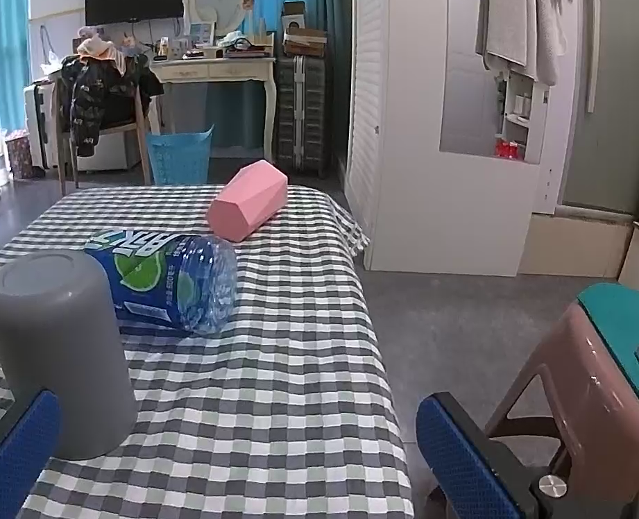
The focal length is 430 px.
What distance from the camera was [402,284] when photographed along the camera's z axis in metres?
1.436

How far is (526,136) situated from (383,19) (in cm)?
60.8

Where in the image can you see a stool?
[608, 392]

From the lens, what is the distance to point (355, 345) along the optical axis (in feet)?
0.987

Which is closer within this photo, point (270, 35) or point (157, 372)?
point (157, 372)

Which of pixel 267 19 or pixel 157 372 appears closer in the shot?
pixel 157 372

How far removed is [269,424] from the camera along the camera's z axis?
230 mm

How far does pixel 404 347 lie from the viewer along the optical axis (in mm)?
1128

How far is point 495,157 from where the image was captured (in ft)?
4.332

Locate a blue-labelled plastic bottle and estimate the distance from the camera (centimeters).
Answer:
(165, 287), 26.3 centimeters

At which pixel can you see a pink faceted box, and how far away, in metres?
(246, 202), 0.435 metres

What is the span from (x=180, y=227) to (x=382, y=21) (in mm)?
1080

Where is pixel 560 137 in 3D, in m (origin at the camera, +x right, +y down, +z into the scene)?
(0.890, -0.432, 1.330)

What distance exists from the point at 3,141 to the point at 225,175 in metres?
1.582

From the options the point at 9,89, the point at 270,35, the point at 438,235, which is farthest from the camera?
the point at 9,89

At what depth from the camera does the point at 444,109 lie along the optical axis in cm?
127.1

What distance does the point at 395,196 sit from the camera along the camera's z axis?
137.4cm

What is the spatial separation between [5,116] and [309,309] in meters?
3.538

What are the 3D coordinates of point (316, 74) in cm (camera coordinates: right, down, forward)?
(1.4, -101.3, 221.2)

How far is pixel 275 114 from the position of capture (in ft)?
7.618
